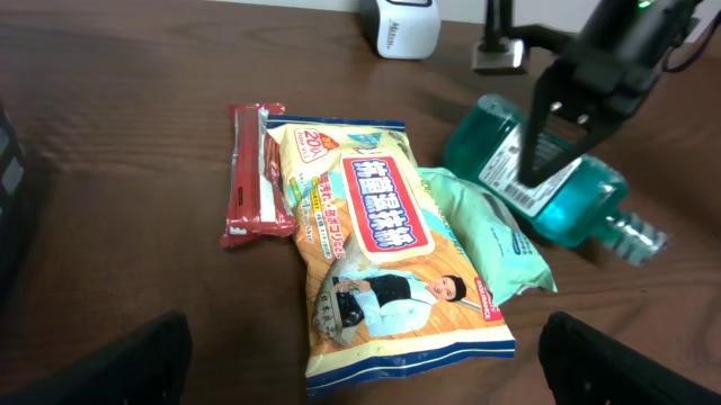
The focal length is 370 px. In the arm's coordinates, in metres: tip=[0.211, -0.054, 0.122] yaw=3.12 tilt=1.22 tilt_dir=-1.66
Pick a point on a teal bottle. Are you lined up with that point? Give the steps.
Teal bottle: at (489, 134)
Spot straight below the gripper: below the picture
Offset right in the picture ~ 0.119 m
Offset up in the picture ~ 0.210 m
Picture right, in the arm's axes = (cos(yaw), sin(yaw)) = (cos(3.12), sin(3.12)) = (-1.000, 0.022)
Picture up, in the arm's axes = (-sin(yaw), cos(yaw)) = (-0.022, -1.000)
Move = offset right * picture right + offset up * picture up = 0.119 * (-1.000, 0.022) + 0.210 * (-0.022, -1.000) = (-0.124, -0.207) m
Goal = tip + move = (0.211, -0.054) + (-0.124, -0.207) = (0.087, -0.261) m
Length of the move = sqrt((-0.124)**2 + (-0.207)**2) = 0.241 m
Lined up (within 0.02 m)? 0.241 >= 0.02, so no
